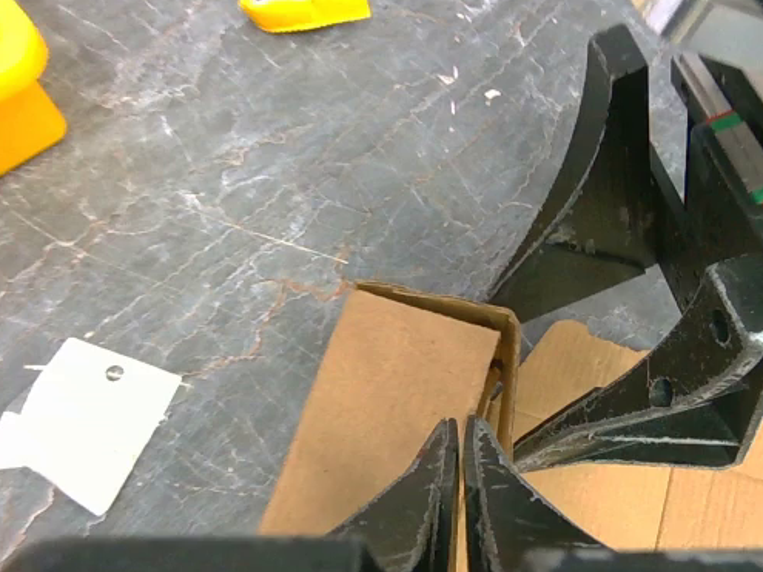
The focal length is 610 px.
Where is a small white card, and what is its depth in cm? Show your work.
Position in the image: (94, 409)
Edges: (54, 483), (112, 351)
Apparent size = √((112 − 54)² + (483 − 351)²) = 144 px
Physical size ≈ 5.8 cm
Depth = focal length × physical size ÷ apparent size = 610 × 5.8 ÷ 144 = 24.6 cm
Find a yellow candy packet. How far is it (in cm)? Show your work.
Position in the image: (268, 13)
Edges: (242, 9), (369, 9)
Apparent size = 369 − 242 = 127 px
Physical size ≈ 6.3 cm
Depth = focal length × physical size ÷ apparent size = 610 × 6.3 ÷ 127 = 30.3 cm
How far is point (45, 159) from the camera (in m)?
0.28
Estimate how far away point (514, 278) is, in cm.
22.3
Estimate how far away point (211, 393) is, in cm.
26.4
